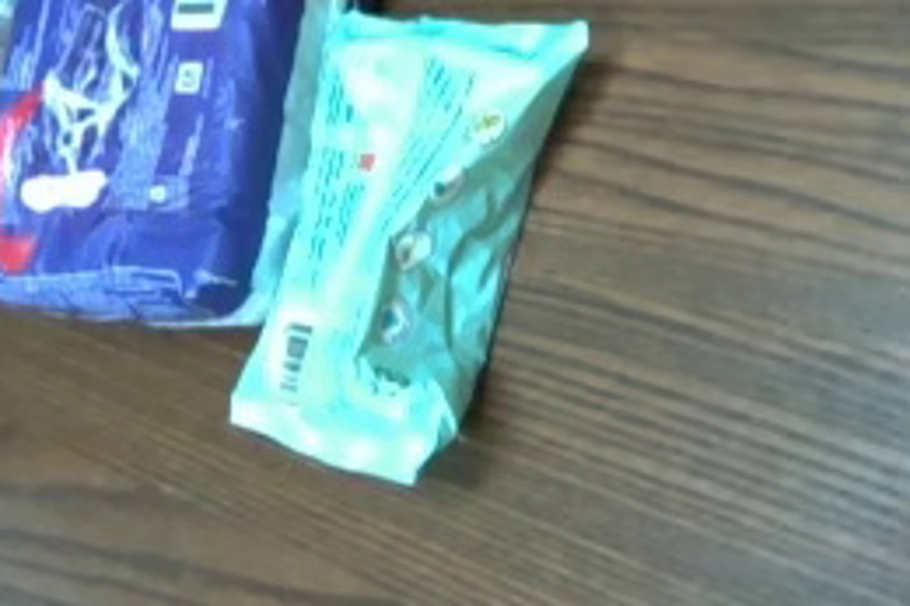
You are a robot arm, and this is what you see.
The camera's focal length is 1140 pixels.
[request] Sweeping the teal packet at 400,236 farther from the purple packet at 145,85: fingers go on which side of the teal packet at 400,236, right or left, in the camera view?
[reply] left
[request] From the camera's view, to catch the teal packet at 400,236 before it topples sideways into the purple packet at 145,85, put the support on its right or left side?
[reply] left
[request] Rotate this image 180 degrees: would the purple packet at 145,85 then appear lower than the teal packet at 400,236?
[reply] yes
